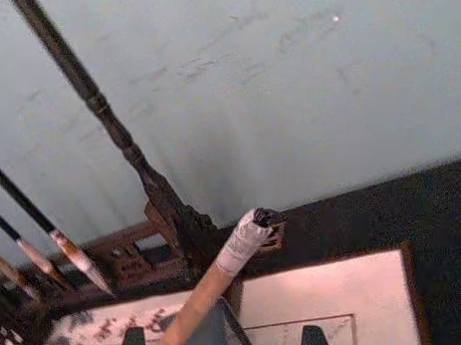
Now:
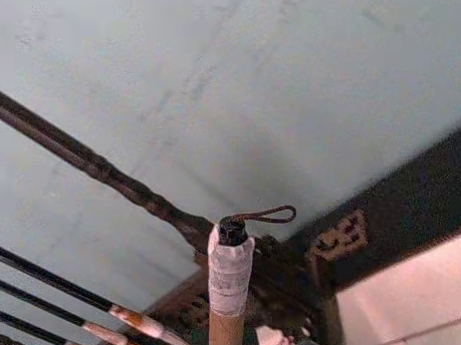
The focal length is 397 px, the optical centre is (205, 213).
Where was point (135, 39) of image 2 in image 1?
[156, 12]
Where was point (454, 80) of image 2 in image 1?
[383, 146]
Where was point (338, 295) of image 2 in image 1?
[246, 282]
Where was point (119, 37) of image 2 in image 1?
[143, 5]
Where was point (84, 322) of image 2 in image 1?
[20, 238]
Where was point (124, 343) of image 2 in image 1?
[48, 269]
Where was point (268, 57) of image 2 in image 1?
[257, 73]
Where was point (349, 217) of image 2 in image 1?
[273, 225]
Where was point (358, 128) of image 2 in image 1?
[303, 157]
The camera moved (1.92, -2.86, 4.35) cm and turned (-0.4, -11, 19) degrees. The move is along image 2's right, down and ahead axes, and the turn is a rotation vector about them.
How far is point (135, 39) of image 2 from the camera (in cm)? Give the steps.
Same point in image 1: (156, 12)
Lens distortion: small
Corrected for the turn = (156, 12) rotated by (0.4, 11, -19) degrees = (169, 27)
Shift in x = 169 − 135 = 34 px
Pixels from centre = 169 − 205 = -36 px
Depth = (focal length × move right − pixels from centre × move ahead) / shift = (397 × 1.92 − (-36) × 4.35) / 34 = (762.24 − (-156.6)) / 34 = 918.84 / 34 = 27.0 cm
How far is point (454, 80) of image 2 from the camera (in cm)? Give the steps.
Same point in image 1: (383, 146)
Lens distortion: small
Corrected for the turn = (383, 146) rotated by (0.4, 11, -19) degrees = (446, 62)
Shift in y = 62 − 80 = -18 px
Pixels from centre = 62 − 213 = -151 px
Depth = (focal length × move down − pixels from centre × move ahead) / shift = (397 × (-2.86) − (-151) × 4.35) / (-18) = (-1135.42 − (-656.85)) / (-18) = -478.57 / (-18) = 26.6 cm
